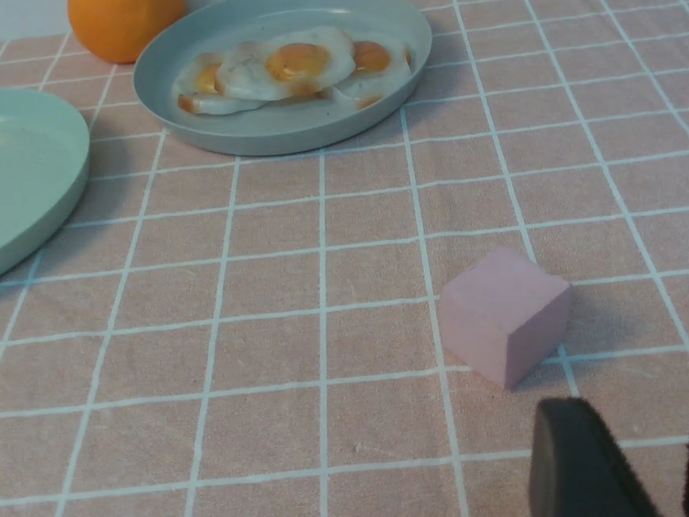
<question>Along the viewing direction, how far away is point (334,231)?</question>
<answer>Point (334,231) appears at a camera distance of 0.36m.</answer>
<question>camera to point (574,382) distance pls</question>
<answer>Along the camera's viewing axis, point (574,382) is 0.28m out.</answer>
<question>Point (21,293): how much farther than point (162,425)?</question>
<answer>The front-to-back separation from point (162,425) back to point (21,293) is 0.07m.</answer>
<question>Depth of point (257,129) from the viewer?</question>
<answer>From the lens, point (257,129) is about 0.43m away.</answer>
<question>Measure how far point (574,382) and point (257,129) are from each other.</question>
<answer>The estimated distance from point (257,129) to point (574,382) is 0.24m.</answer>
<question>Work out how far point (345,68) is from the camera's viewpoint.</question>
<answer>The distance between the lens and point (345,68) is 0.45m.</answer>
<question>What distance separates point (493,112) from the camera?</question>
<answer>The scene depth at point (493,112) is 0.42m.</answer>
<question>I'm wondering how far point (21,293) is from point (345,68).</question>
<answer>The direct distance between point (345,68) and point (21,293) works out to 0.23m.</answer>
